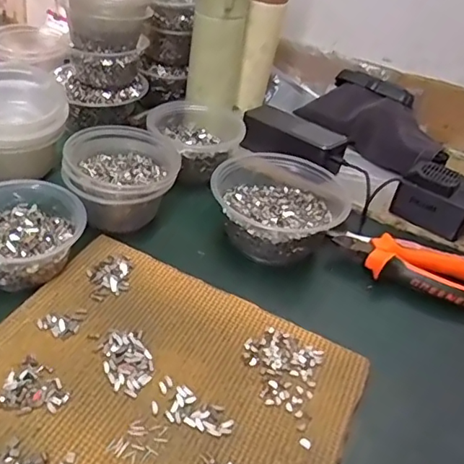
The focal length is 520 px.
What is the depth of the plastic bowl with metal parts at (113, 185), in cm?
55.2
